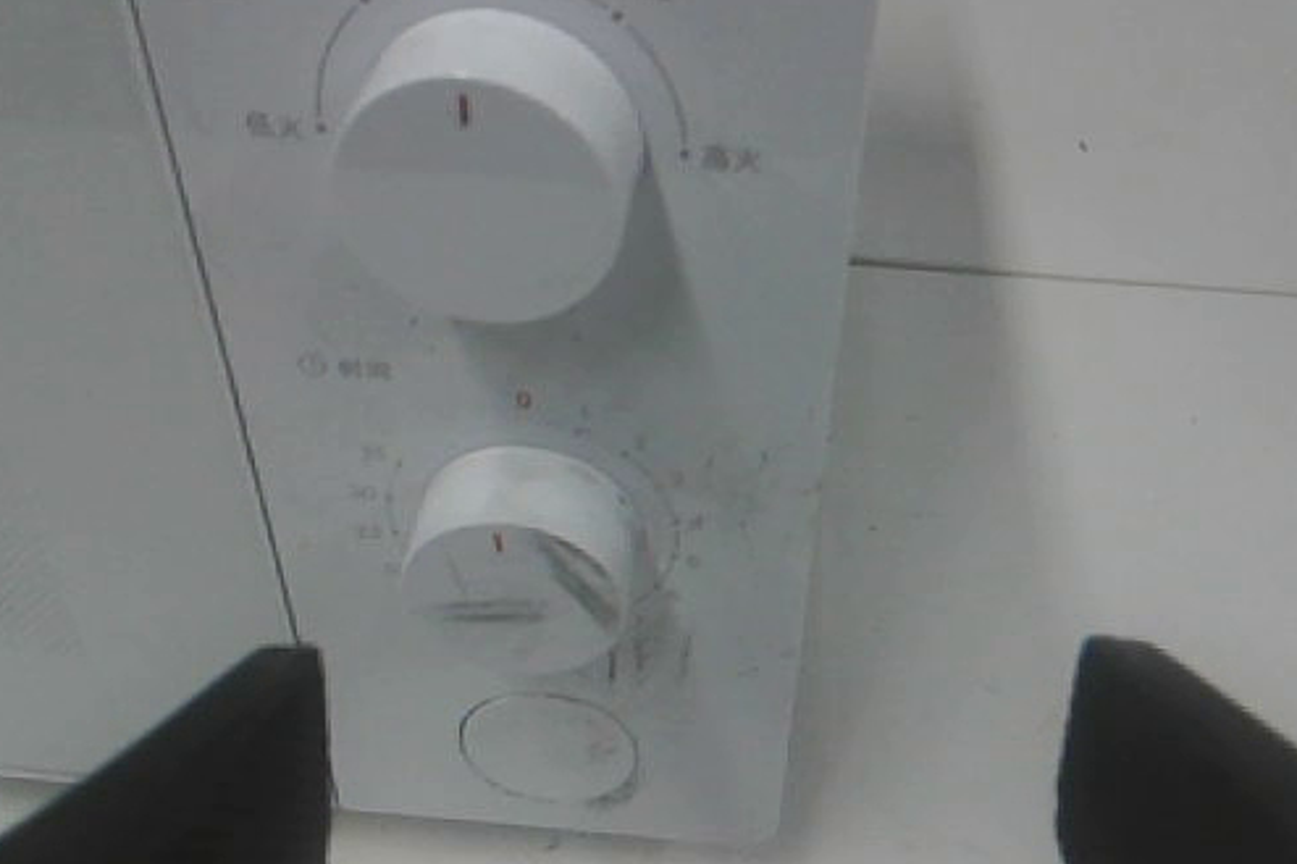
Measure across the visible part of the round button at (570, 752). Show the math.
Actual size ≈ 3.5 cm
Edges: (461, 737), (635, 762)
Apparent size = √((635 - 461)² + (762 - 737)²) = 176 px
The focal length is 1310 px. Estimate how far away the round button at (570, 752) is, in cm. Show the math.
Depth = focal length × actual size / apparent size = 1310 × 3.5 / 176 = 26.1 cm
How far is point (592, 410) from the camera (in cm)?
20.2
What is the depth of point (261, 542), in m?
0.228
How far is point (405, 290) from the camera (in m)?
0.169
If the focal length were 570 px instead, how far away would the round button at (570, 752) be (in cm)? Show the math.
Depth = focal length × actual size / apparent size = 570 × 3.5 / 176 = 11.3 cm
